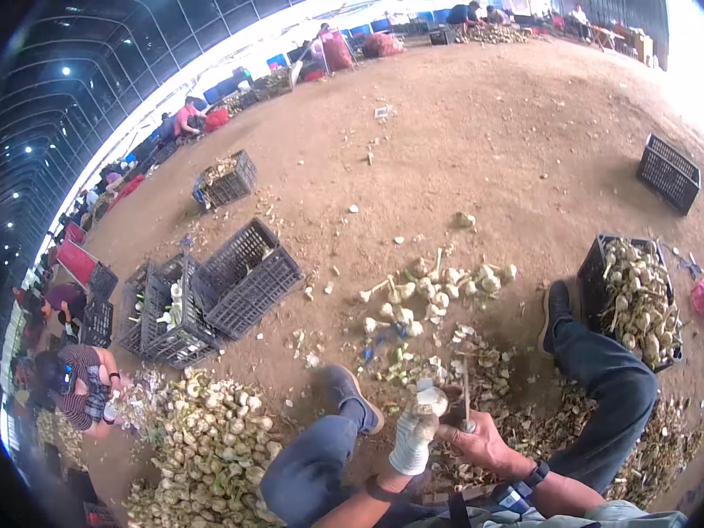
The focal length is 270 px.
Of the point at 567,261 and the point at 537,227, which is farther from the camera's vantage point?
the point at 537,227

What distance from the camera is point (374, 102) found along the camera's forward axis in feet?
6.80

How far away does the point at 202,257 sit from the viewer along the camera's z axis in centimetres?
154.2

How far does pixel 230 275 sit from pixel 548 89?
284.0 centimetres

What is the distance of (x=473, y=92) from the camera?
5.866 ft

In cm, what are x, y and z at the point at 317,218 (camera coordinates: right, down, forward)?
(-17.9, -23.5, 139.4)

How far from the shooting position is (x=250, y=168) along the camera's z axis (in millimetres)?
1829

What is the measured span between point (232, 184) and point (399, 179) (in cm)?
115.5

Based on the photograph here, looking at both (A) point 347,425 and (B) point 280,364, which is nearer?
(A) point 347,425

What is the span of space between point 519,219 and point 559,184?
0.38 meters

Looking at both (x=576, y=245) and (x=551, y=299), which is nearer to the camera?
(x=551, y=299)

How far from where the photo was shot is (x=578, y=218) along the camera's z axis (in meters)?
0.89

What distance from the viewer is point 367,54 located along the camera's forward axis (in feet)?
11.58

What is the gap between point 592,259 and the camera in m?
0.63

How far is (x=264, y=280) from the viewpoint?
1055 millimetres

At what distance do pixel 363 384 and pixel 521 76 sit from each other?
2935 mm

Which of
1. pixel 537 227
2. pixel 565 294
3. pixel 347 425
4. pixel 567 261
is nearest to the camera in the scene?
pixel 347 425

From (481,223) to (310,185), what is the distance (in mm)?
1028

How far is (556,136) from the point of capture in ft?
4.00

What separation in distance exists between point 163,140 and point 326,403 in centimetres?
694.5

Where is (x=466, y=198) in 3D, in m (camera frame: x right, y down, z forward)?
(0.538, -0.306, 1.164)

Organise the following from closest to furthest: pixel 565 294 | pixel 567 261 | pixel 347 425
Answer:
pixel 347 425
pixel 565 294
pixel 567 261

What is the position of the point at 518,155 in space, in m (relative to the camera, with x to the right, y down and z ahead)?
(0.938, -0.617, 1.234)
